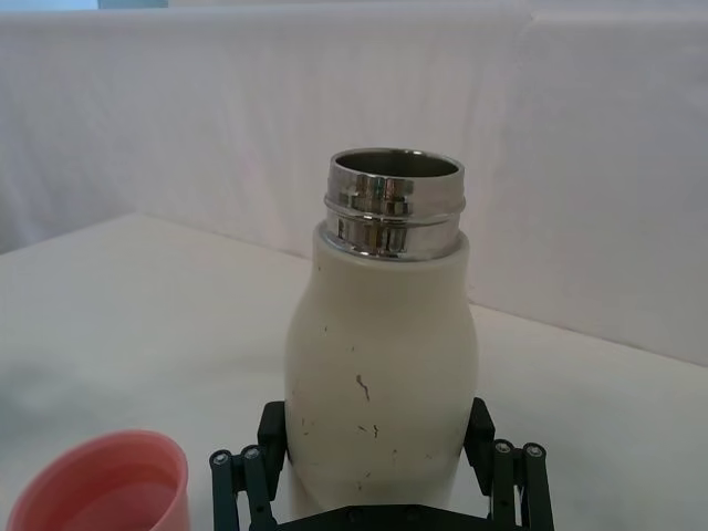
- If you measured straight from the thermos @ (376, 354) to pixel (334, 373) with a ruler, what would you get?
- 1.4 cm
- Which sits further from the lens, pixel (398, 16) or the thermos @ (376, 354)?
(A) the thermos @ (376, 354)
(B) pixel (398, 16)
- (B)
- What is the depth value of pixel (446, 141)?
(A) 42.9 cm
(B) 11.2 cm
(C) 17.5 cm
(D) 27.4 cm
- (A)
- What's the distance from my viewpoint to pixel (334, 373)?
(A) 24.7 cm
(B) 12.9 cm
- (B)
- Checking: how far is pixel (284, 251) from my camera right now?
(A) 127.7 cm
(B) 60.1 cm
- (B)
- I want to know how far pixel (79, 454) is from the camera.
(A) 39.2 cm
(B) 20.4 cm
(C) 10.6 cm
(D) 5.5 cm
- (B)
